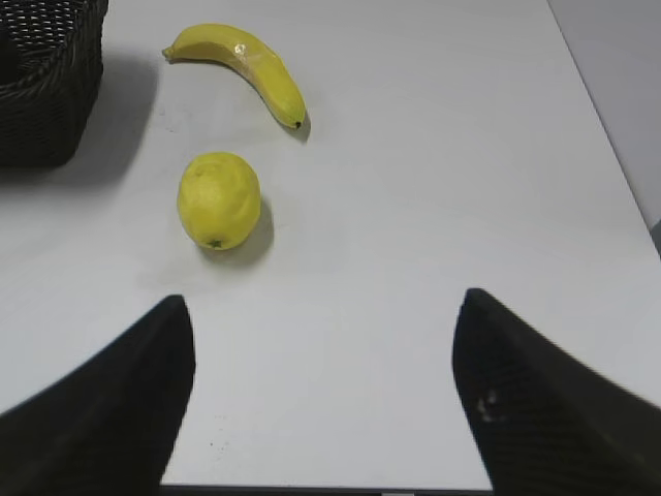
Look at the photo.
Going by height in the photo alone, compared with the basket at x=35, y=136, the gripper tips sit lower.
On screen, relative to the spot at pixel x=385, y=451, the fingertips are higher.
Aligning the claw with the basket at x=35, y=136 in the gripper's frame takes 0.227 m left and 0.028 m down.
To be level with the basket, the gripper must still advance 0.307 m.
